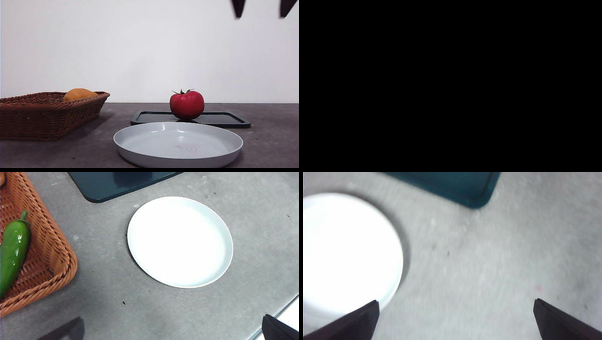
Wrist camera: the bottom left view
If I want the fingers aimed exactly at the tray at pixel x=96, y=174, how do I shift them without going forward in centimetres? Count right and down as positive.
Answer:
(-14.9, -7.1)
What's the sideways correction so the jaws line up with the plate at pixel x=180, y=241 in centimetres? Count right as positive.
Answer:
1.0
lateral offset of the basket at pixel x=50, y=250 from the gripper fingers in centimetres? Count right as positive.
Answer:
-17.0
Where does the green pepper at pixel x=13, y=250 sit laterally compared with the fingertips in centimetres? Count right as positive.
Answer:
-21.6
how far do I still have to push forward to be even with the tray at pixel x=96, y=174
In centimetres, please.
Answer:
38.8
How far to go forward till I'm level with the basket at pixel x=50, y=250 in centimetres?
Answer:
21.3
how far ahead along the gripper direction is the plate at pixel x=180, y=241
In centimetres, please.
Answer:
31.2
